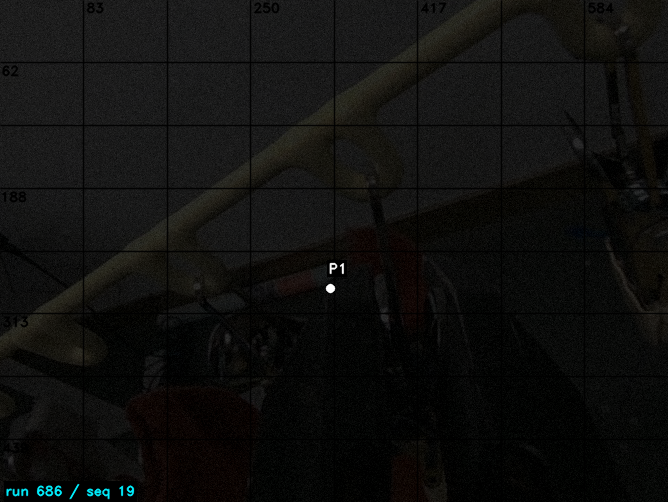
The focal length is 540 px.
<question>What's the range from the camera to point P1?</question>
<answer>85 mm.</answer>
